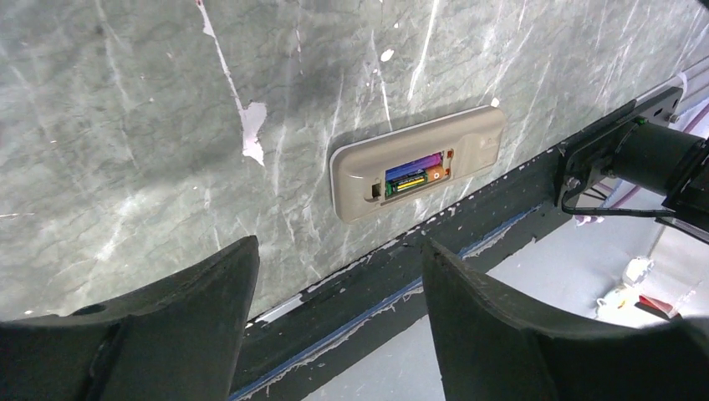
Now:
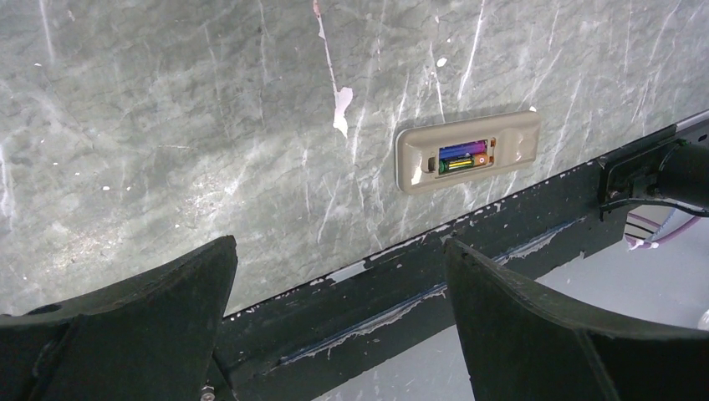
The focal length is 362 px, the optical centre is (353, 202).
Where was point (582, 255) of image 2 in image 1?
[533, 240]
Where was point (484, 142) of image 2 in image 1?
[440, 154]
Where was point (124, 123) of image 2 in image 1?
out of view
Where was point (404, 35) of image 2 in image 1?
[334, 23]
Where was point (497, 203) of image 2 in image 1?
[452, 207]
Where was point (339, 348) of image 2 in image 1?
[279, 383]
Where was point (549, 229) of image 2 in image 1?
[504, 222]
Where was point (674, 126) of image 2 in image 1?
[633, 101]
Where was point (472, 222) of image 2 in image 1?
[424, 231]
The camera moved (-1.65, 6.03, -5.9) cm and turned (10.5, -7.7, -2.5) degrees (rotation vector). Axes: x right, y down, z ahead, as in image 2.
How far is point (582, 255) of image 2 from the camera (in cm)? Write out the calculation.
Same point in image 1: (533, 240)
Lens distortion: small
Without the rotation = (533, 240) rotated by (-10.5, 7.7, 2.5) degrees = (604, 326)
Disparity in y = 326 - 255 = 71 px
Pixels from centre = 326 - 202 = 124 px
Depth = (focal length * move down - pixels from centre * move ahead) / disparity = (362 * 6.03 - 124 * (-5.9)) / 71 = (2182.86 - (-731.6)) / 71 = 2914.46 / 71 = 41.0 cm
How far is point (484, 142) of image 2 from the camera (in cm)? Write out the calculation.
Same point in image 1: (440, 154)
Lens distortion: small
Without the rotation = (440, 154) rotated by (-10.5, 7.7, 2.5) degrees = (493, 225)
Disparity in y = 225 - 142 = 83 px
Pixels from centre = 225 - 202 = 23 px
Depth = (focal length * move down - pixels from centre * move ahead) / disparity = (362 * 6.03 - 23 * (-5.9)) / 83 = (2182.86 - (-135.7)) / 83 = 2318.56 / 83 = 27.9 cm
